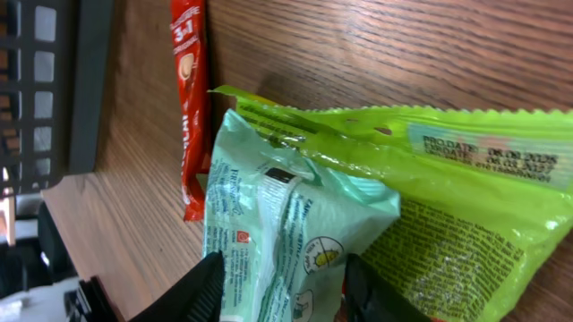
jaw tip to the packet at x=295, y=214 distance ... 2.1 cm
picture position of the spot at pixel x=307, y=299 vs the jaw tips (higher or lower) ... lower
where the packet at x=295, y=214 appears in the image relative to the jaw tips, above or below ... above
